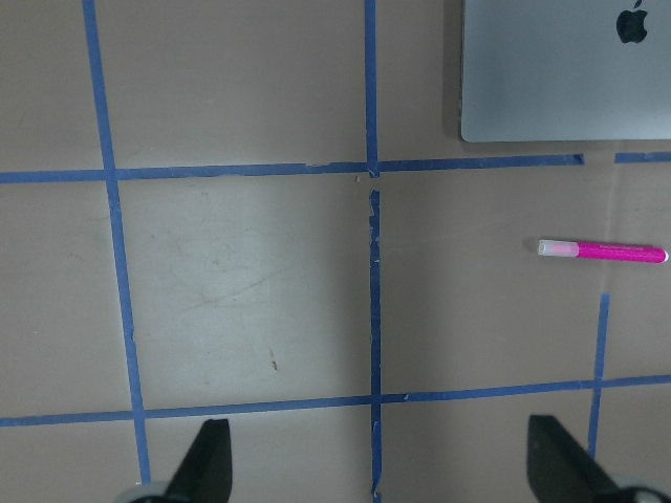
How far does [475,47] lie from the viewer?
0.436 meters

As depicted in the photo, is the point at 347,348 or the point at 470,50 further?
the point at 347,348

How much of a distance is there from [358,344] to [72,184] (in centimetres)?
31.0

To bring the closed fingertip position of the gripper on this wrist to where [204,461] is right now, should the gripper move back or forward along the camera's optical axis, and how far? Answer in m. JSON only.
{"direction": "back", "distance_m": 0.040}

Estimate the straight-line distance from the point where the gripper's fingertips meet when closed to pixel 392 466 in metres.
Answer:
0.412

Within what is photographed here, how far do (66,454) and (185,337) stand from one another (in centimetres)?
17.7

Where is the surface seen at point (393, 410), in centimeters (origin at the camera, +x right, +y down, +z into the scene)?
(5.9, 16.6, 51.5)

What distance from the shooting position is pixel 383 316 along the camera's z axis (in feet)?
1.617

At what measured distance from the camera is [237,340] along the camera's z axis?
48.6 cm

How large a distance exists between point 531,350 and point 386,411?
0.166 meters

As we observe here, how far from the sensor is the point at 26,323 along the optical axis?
0.466 m

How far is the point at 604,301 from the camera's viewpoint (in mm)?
508

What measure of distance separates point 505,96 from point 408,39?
10.4 centimetres

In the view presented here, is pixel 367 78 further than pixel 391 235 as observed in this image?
No

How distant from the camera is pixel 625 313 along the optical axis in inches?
20.18

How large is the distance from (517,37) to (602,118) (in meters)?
0.113

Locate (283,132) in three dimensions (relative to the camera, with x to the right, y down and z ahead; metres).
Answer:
(-0.050, -0.111, 0.448)

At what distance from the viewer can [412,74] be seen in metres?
0.445

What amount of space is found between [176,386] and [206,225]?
0.550 feet

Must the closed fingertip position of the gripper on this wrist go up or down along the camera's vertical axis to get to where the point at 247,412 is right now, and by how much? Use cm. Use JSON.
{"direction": "down", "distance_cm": 10.7}

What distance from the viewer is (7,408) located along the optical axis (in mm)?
483

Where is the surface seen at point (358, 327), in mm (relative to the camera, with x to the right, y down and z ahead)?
(20, 75, 493)

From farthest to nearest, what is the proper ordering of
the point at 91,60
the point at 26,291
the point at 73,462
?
the point at 73,462
the point at 26,291
the point at 91,60

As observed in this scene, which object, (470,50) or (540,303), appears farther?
(540,303)

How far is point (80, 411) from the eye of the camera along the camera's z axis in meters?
0.489

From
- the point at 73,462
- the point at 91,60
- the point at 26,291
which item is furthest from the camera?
the point at 73,462

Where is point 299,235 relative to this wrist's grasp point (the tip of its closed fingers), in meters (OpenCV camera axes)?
(-0.050, -0.075, 0.308)
